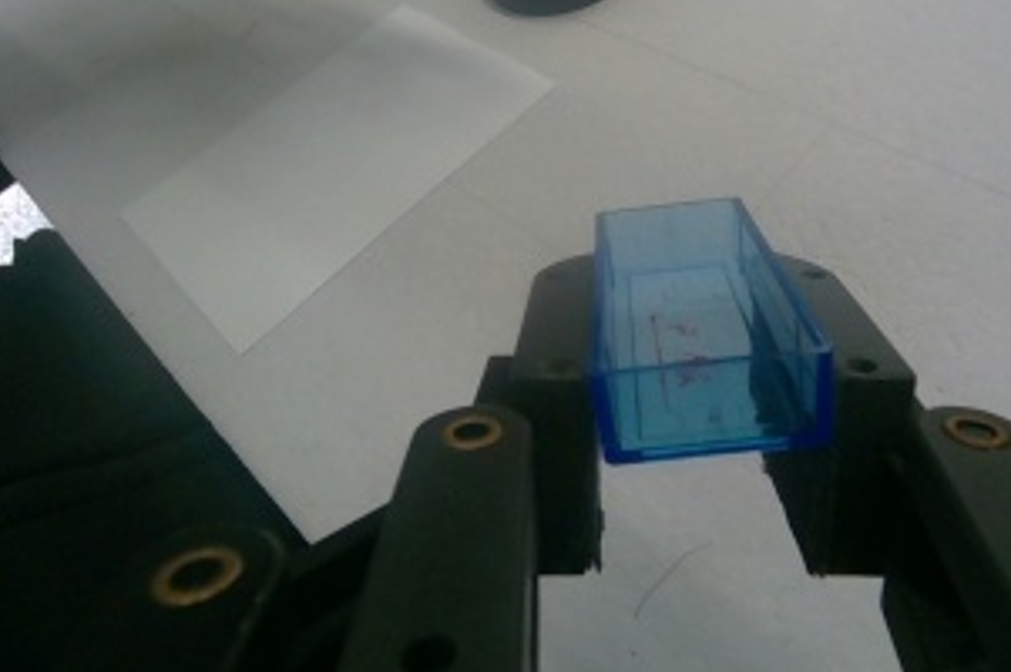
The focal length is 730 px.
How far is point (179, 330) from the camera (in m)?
0.25
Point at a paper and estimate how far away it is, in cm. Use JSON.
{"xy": [277, 206], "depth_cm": 27.2}
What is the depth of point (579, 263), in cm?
12.4
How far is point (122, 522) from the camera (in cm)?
21.0
